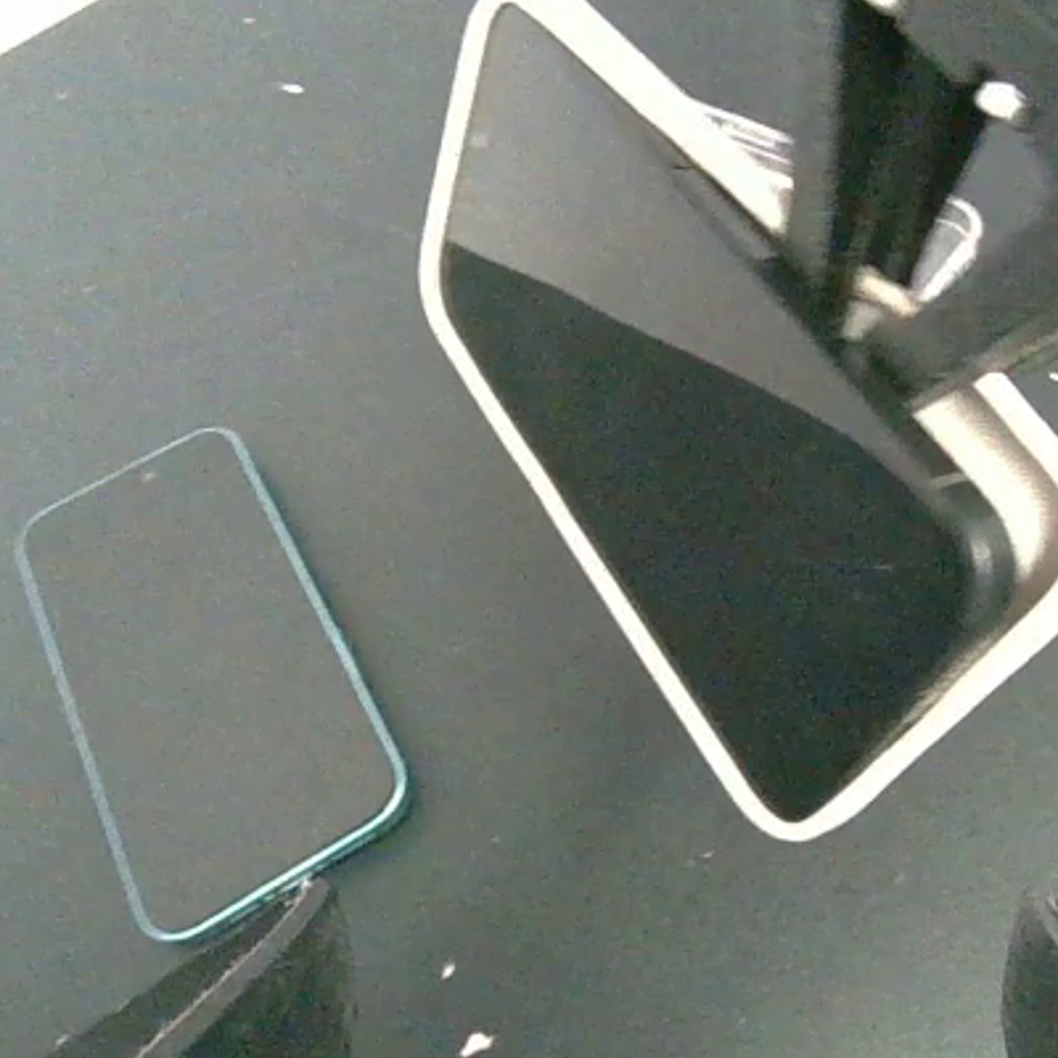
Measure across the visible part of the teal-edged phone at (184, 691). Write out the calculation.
True size: about 7.5 cm
Endpoints: (75, 745), (334, 619)
Apparent size = sqrt((334 - 75)^2 + (745 - 619)^2) = 288 px
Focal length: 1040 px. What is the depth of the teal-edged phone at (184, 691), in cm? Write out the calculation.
Depth = focal length * true size / apparent size = 1040 * 7.5 / 288 = 27.1 cm
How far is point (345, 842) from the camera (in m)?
0.252
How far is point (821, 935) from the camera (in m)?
0.234
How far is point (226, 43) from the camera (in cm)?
44.8
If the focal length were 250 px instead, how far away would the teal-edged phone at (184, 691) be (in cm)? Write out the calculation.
Depth = focal length * true size / apparent size = 250 * 7.5 / 288 = 6.5 cm
